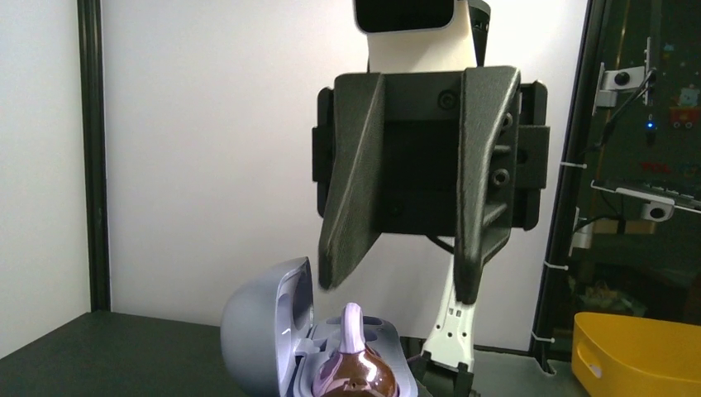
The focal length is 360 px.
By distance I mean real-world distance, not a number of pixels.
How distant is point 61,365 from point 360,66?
2.531ft

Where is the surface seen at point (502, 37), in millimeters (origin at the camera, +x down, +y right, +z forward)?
(-310, 282, 677)

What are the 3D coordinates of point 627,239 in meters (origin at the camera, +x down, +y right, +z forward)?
(0.077, 0.555, 0.719)

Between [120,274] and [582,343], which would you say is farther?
[120,274]

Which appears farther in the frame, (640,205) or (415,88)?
(640,205)

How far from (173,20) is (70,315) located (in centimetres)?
67.5

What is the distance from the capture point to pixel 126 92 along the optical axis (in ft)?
2.518

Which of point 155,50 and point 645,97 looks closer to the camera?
point 645,97

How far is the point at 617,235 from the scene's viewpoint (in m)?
0.717

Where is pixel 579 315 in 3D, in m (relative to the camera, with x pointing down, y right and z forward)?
(0.224, 0.443, 0.700)

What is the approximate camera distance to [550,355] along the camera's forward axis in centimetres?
75.4

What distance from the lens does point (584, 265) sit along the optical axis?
72.5 centimetres

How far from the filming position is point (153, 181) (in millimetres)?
793

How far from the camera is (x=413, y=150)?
16.1 cm

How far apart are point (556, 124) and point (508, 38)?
0.188 metres

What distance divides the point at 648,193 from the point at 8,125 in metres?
1.096

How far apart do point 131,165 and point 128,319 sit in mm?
342

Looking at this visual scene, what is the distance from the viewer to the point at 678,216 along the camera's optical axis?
71.5 centimetres

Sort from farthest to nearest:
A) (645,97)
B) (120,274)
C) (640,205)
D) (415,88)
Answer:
(120,274) → (640,205) → (645,97) → (415,88)

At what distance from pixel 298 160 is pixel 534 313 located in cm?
59.3

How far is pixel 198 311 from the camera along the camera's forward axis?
32.24 inches

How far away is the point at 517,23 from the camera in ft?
2.198

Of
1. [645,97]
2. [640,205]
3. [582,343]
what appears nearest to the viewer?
[645,97]
